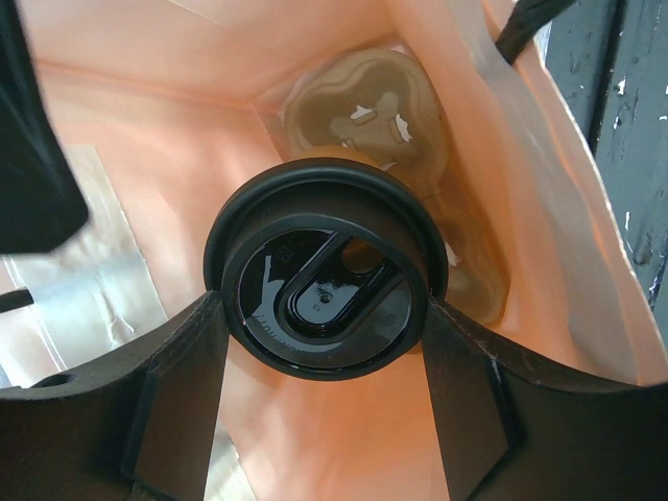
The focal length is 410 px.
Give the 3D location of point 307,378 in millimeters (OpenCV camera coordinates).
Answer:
(-10, 45, 148)

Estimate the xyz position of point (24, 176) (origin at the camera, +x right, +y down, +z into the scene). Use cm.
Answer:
(-5.8, -1.4, 7.5)

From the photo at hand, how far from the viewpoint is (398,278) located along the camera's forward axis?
0.13 metres

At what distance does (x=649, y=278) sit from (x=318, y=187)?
29.1cm

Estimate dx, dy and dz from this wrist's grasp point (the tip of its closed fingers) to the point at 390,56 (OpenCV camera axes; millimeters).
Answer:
(40, -146, 116)

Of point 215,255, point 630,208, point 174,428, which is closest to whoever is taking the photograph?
point 174,428

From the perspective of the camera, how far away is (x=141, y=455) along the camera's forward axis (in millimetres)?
76

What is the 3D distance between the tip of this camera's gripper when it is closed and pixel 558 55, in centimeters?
26.1

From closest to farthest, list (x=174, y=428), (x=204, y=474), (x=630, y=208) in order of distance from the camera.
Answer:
1. (x=174, y=428)
2. (x=204, y=474)
3. (x=630, y=208)

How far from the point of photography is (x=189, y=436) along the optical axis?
0.10 meters

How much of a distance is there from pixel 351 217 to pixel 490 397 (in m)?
0.06

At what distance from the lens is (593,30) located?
0.905 feet

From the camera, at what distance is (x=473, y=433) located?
9.3 cm

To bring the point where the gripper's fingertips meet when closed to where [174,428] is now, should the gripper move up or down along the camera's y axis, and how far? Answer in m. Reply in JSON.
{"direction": "down", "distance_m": 0.022}

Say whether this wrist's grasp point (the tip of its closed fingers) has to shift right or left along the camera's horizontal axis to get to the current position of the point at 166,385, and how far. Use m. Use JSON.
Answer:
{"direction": "left", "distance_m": 0.033}

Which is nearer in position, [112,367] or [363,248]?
[112,367]

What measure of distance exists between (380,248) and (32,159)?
86 mm

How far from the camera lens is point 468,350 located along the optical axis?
0.10 m

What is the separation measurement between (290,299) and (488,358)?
70mm

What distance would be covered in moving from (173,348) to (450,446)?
3.02 inches

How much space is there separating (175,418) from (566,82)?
321 millimetres

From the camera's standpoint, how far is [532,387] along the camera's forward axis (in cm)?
6.7

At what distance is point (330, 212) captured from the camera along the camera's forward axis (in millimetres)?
121

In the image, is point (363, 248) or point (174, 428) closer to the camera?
point (174, 428)

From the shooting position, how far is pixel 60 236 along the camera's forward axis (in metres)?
0.09

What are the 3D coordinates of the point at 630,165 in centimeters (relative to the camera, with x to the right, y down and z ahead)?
(20.7, -6.1, 28.4)
